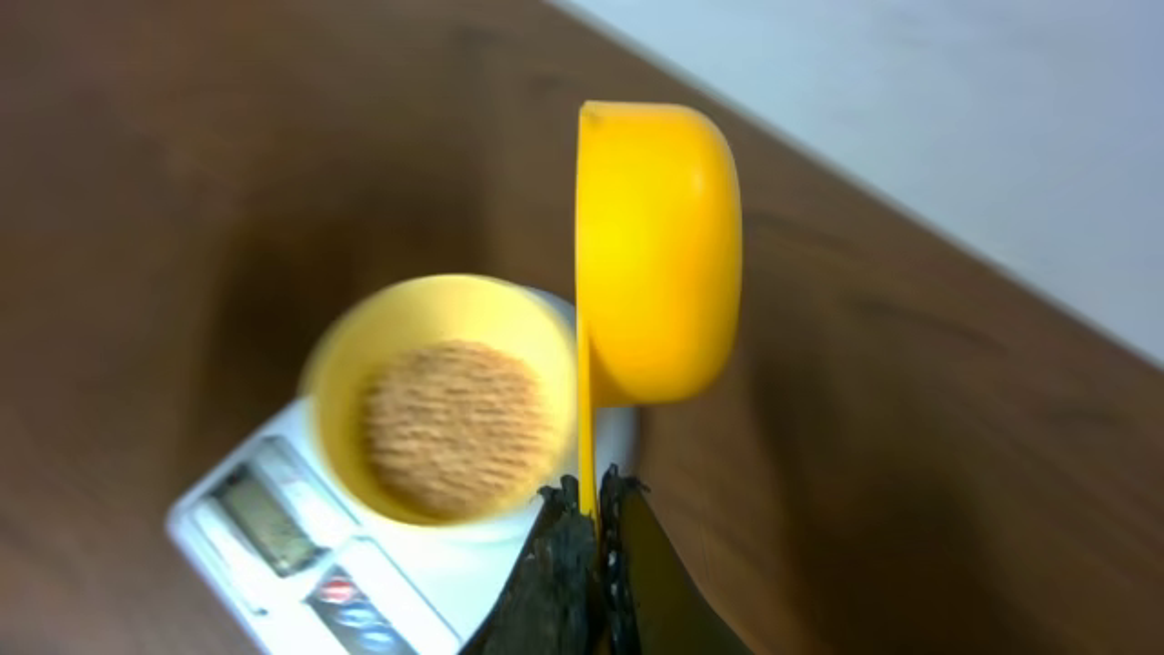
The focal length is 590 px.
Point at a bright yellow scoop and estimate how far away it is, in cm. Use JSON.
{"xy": [657, 211], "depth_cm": 9.7}
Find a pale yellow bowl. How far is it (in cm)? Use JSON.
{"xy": [439, 308], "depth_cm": 29.4}
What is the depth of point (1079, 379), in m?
0.390
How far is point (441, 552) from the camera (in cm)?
28.1
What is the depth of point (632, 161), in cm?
10.0
